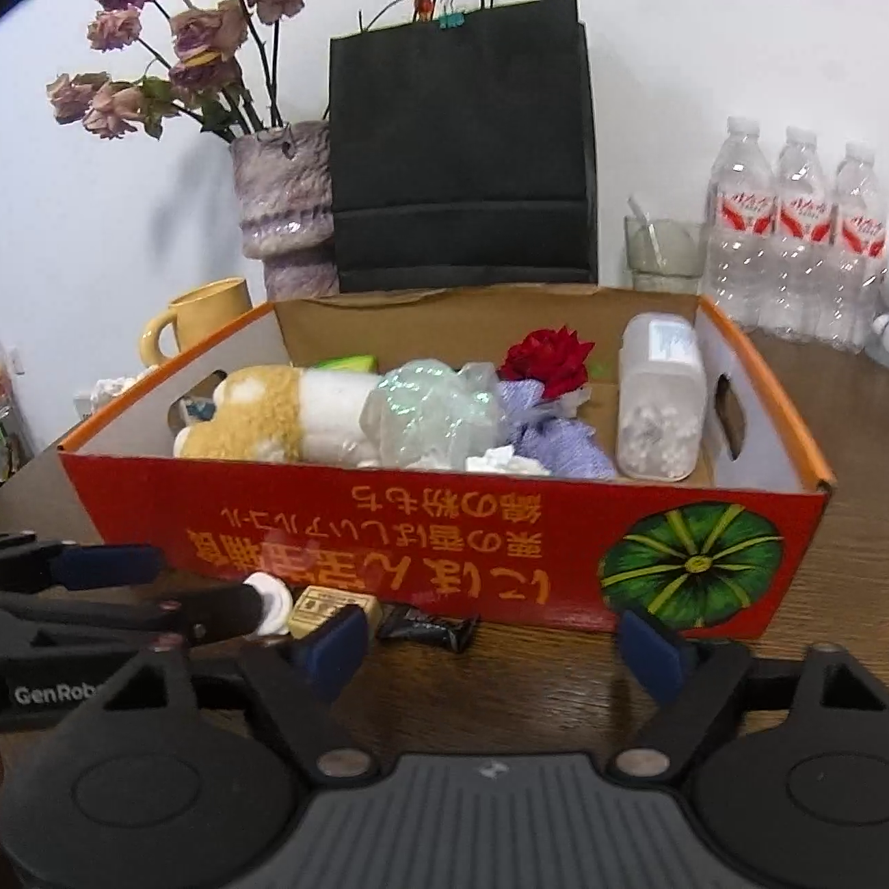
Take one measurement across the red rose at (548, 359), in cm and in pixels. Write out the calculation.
True size ≈ 4.5 cm
Opposite edges: (517, 344), (586, 378)
Size in the image = √((586 − 517)² + (378 − 344)²) = 77 px
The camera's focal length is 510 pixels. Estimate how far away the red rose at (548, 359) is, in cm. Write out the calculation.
Depth = focal length × true size ÷ size in the image = 510 × 4.5 ÷ 77 = 29.8 cm
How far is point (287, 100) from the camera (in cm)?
46.1
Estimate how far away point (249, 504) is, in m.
0.17
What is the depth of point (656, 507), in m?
0.14
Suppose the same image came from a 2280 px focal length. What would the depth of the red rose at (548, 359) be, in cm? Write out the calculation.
Depth = focal length × true size ÷ size in the image = 2280 × 4.5 ÷ 77 = 133.2 cm
